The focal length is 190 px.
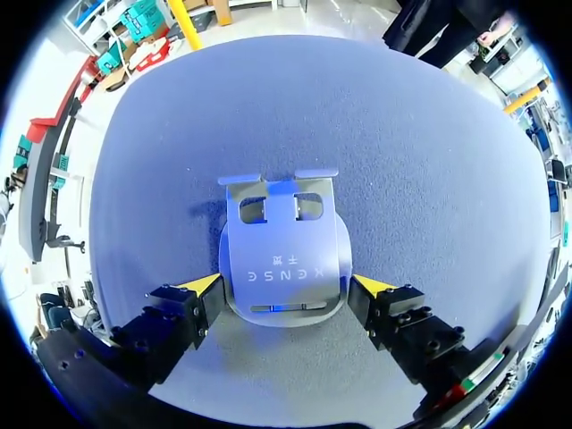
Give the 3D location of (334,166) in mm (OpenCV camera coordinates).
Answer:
(31, -28, 120)

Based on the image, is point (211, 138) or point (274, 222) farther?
point (211, 138)

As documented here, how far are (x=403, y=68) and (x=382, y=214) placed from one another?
16.9cm

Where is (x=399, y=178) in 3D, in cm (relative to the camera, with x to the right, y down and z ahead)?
(8.1, -2.3, 11.9)

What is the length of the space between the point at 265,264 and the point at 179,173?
9.1 centimetres

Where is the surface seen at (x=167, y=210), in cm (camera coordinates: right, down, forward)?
(-8.7, 0.1, 11.8)

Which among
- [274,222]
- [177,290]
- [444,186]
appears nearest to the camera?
[177,290]

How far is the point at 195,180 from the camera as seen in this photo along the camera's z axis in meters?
0.120

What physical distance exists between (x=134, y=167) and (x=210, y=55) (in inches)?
5.27

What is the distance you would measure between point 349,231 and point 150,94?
228 mm

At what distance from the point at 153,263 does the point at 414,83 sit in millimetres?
290

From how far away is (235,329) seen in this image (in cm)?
10.9

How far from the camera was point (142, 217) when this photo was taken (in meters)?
0.117

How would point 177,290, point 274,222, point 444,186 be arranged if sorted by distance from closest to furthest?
point 177,290
point 274,222
point 444,186

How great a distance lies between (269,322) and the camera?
0.349 ft

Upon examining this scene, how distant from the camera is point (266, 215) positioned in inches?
3.86

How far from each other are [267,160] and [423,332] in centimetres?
12.6

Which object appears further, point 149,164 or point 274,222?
point 149,164

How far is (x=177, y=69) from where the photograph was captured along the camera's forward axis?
0.133 meters

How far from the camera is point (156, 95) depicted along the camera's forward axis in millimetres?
130

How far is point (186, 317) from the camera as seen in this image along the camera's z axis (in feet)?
0.198

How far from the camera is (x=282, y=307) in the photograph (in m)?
0.104
